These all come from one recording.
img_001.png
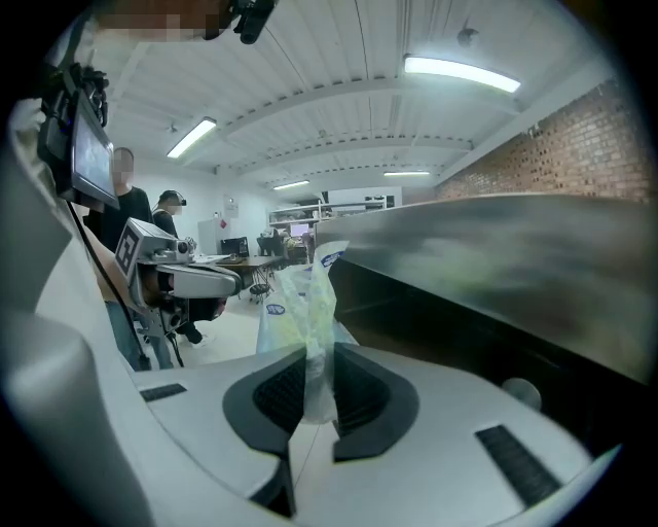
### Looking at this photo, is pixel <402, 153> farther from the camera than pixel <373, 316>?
yes

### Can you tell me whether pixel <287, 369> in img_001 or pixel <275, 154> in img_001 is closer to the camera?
pixel <287, 369> in img_001

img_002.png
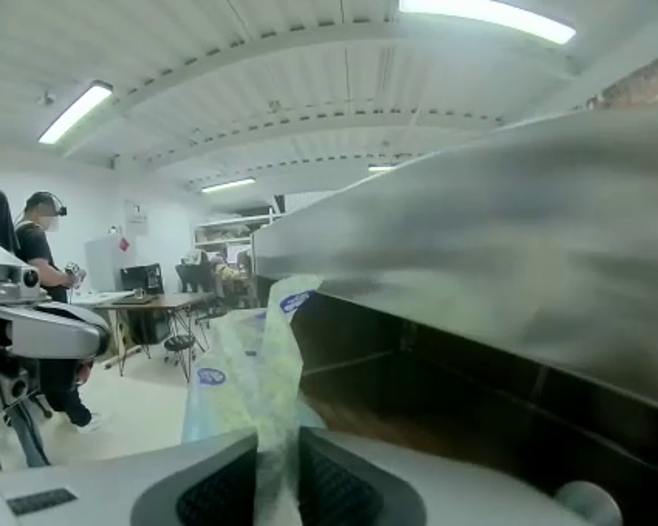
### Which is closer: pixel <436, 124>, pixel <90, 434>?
pixel <90, 434>

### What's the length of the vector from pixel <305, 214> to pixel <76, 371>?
0.27 metres

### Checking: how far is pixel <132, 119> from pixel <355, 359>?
3.50 metres

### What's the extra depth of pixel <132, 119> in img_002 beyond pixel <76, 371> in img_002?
1.96 metres

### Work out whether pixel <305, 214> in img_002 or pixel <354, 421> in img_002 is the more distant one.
pixel <354, 421> in img_002

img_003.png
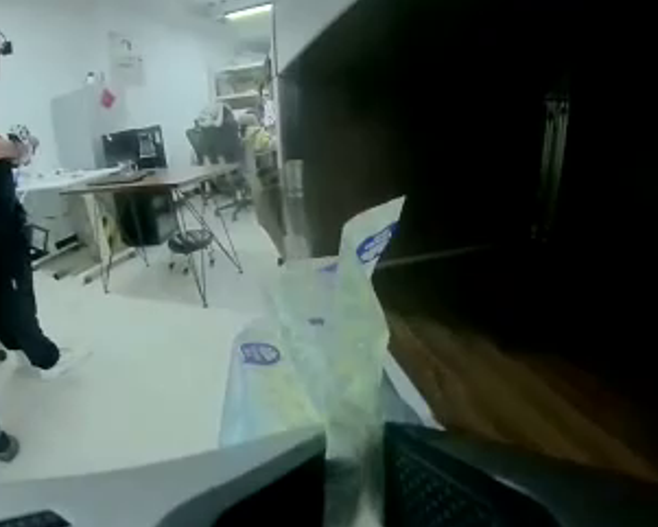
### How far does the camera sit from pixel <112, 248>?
2.61 metres

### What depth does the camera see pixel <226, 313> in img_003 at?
1.82 metres

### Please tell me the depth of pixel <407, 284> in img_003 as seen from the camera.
0.36 metres

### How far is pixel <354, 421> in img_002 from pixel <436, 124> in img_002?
3.08 metres

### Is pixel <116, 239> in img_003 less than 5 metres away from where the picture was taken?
yes

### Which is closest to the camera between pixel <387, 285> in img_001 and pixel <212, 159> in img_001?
pixel <387, 285> in img_001

